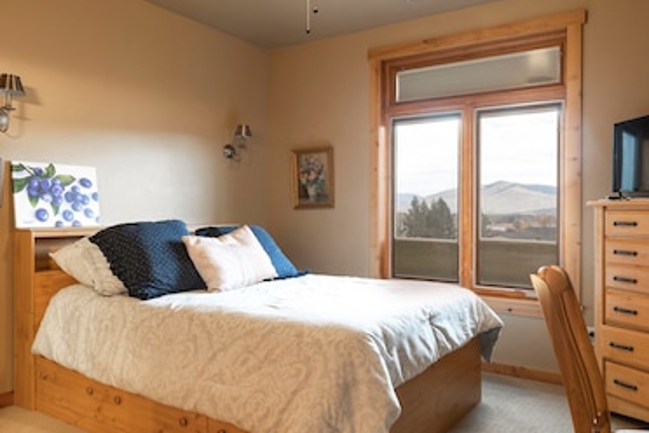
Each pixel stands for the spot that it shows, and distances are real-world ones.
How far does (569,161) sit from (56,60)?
3488 millimetres

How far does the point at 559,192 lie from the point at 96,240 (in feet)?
10.1

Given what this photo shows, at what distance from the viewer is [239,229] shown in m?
3.36

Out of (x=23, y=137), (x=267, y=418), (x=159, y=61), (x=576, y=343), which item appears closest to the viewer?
(x=576, y=343)

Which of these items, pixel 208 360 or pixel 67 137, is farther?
pixel 67 137

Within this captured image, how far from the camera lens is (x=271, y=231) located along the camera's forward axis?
4893 millimetres

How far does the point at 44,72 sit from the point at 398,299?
2.63m

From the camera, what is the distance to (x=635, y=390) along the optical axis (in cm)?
255

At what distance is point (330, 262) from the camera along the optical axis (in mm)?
4531

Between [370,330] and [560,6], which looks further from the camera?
[560,6]

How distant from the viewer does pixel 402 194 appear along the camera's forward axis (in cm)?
429

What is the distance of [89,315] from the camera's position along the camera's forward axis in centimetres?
265

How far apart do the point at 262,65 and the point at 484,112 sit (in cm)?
218

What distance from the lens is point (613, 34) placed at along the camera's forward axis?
3.28m

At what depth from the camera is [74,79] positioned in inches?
134

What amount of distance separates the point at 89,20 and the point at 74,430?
261cm

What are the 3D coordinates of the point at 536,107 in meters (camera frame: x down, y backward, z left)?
(-0.81, -3.67, -1.59)

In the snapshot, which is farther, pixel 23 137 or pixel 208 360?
pixel 23 137

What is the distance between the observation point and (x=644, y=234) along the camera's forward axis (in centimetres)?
254

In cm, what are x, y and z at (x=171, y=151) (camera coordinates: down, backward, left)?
(-51, -402, 119)

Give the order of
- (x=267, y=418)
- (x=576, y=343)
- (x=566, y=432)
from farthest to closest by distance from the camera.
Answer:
(x=566, y=432) > (x=267, y=418) > (x=576, y=343)

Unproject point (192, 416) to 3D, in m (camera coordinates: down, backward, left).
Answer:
(0.90, -2.23, 0.58)

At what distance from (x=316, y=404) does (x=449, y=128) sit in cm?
288
